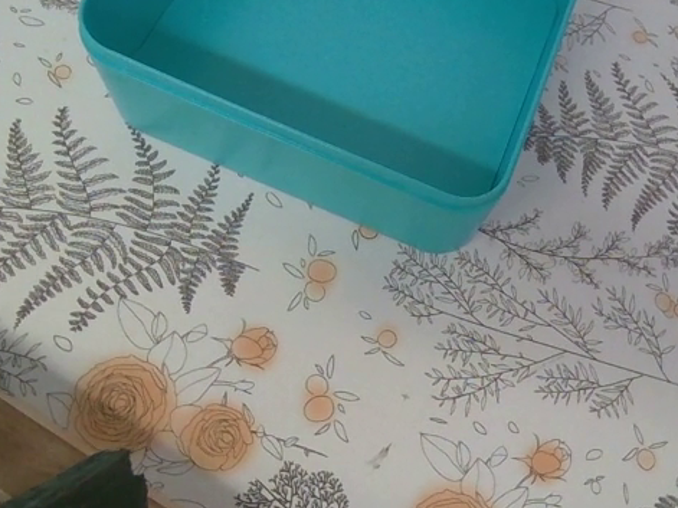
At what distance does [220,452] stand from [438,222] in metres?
0.130

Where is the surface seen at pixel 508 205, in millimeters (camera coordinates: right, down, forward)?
(85, -25, 302)

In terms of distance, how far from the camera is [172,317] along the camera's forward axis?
10.91 inches

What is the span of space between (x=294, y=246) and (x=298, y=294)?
0.023 metres

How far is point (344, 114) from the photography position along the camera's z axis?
0.311 metres

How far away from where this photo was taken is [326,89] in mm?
315

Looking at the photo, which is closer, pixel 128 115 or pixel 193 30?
pixel 128 115

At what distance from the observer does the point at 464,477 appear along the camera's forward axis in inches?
10.24

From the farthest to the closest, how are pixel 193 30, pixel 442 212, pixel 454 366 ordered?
pixel 193 30
pixel 454 366
pixel 442 212

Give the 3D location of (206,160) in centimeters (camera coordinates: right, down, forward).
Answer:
(-6.0, -4.4, 30.1)

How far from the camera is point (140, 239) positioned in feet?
0.943

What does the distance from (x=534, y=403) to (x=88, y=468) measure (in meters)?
0.223

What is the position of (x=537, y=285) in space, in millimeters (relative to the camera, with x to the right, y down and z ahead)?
(96, 15, 289)

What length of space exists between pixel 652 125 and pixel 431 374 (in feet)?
0.618

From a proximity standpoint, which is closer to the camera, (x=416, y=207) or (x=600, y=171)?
(x=416, y=207)

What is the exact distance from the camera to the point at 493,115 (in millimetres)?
315

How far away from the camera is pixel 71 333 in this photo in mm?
273

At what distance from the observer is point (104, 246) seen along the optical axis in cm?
28.6

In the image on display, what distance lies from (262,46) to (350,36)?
1.78 inches

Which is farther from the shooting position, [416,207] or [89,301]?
[89,301]

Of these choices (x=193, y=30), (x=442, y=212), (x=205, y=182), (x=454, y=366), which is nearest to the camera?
(x=442, y=212)

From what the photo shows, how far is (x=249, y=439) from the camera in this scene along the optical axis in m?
0.262

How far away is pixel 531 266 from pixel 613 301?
0.146ft
